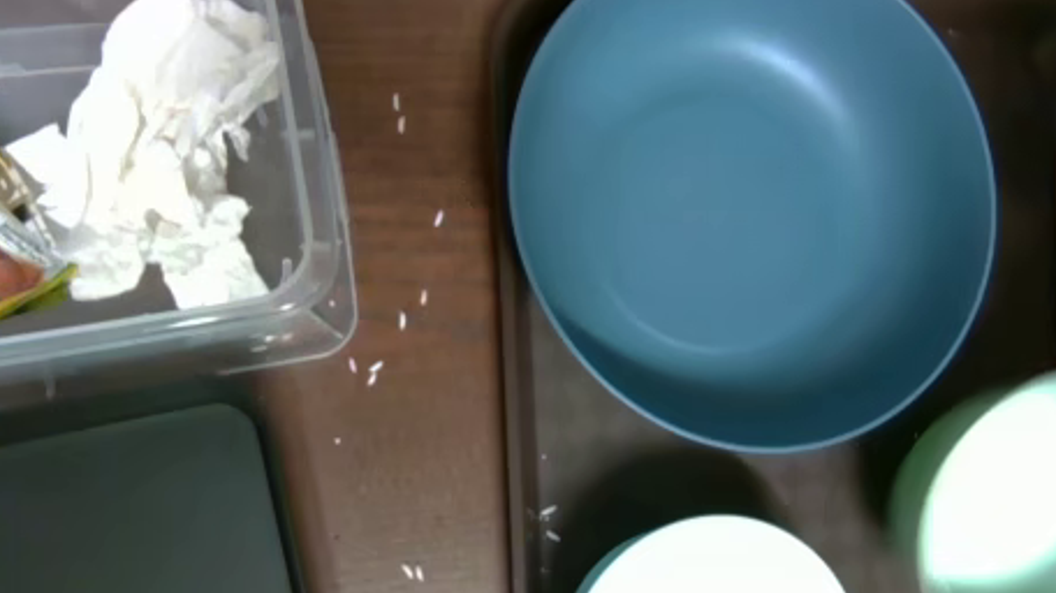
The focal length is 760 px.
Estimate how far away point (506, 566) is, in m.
0.314
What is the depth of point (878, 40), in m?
0.303
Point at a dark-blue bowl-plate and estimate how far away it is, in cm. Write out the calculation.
Pixel: (753, 198)
Endpoints: (512, 218), (994, 218)
Size in the image = 994 − 512 = 482 px
Actual size ≈ 19.4 cm
Distance = focal length × actual size ÷ size in the image = 760 × 19.4 ÷ 482 = 30.6 cm
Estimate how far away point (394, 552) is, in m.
0.307
